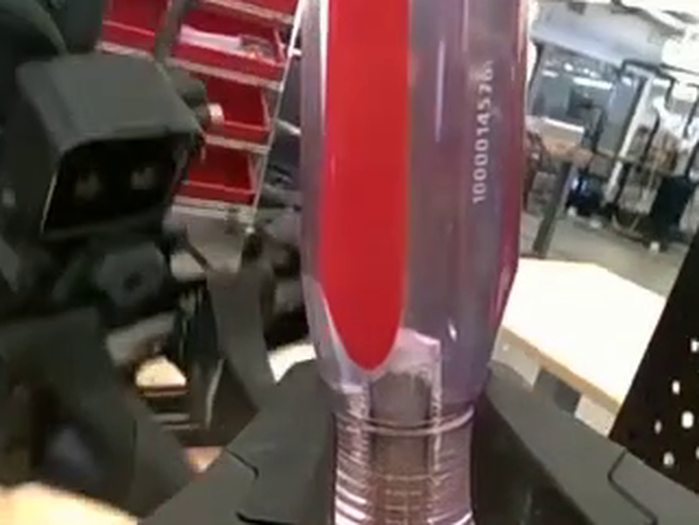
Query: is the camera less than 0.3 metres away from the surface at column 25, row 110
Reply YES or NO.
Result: YES
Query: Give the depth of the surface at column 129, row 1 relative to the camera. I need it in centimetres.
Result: 312.4 centimetres
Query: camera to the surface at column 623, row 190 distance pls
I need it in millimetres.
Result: 4280 millimetres
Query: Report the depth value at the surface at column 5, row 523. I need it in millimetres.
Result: 463 millimetres
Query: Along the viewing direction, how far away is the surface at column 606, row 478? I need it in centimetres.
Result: 6.9 centimetres
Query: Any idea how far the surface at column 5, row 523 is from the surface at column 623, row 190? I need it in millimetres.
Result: 4301 millimetres
